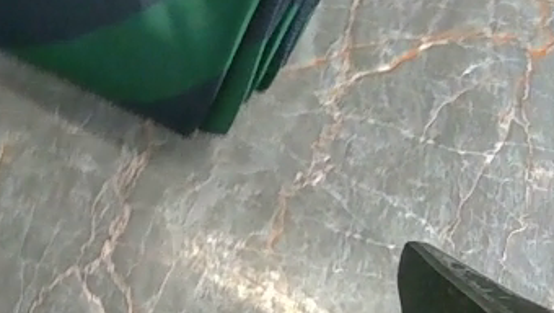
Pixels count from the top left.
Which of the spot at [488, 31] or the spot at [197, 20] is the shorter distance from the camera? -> the spot at [197, 20]
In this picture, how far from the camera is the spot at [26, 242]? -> approx. 192 mm
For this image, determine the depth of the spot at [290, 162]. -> approx. 221 mm
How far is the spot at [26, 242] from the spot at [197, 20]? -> approx. 80 mm
